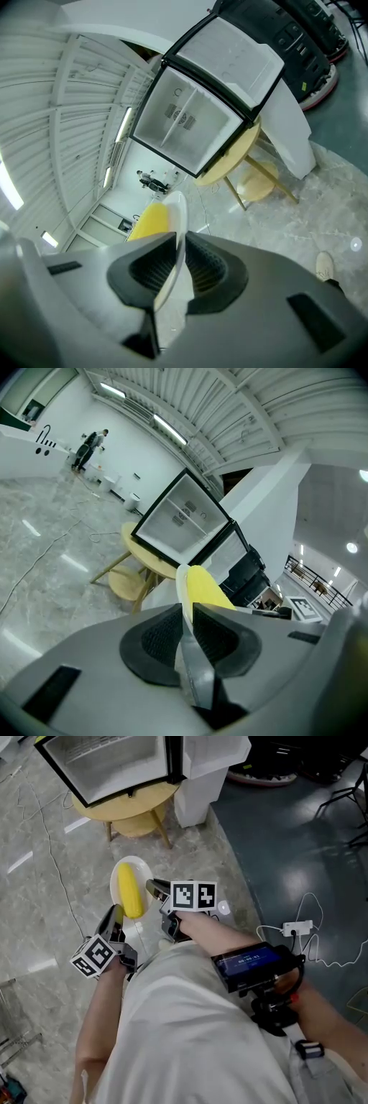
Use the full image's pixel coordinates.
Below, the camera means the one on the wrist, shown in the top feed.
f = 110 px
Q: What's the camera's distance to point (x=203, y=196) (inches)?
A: Approximately 76.0 in
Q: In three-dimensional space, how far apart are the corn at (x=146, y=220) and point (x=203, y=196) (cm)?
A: Approximately 185.0 cm
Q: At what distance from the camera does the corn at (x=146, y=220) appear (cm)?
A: Approximately 13.3 cm
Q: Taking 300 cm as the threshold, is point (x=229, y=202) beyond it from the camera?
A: Nope
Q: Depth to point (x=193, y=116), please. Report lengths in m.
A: Approximately 0.621 m
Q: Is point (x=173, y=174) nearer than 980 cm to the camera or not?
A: Yep
